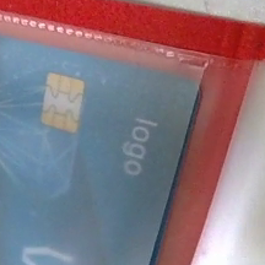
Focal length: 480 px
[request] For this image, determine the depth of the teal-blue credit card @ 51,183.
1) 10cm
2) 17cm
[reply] 1) 10cm
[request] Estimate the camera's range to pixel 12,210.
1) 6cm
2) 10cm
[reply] 2) 10cm
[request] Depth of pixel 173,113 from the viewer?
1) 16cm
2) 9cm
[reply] 2) 9cm
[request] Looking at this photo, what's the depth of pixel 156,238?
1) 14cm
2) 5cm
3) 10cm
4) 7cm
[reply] 3) 10cm
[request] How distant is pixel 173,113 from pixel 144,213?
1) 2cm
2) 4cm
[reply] 1) 2cm
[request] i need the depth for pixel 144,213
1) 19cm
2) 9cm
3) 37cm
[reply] 2) 9cm
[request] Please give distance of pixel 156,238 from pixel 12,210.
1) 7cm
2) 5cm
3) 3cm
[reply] 3) 3cm
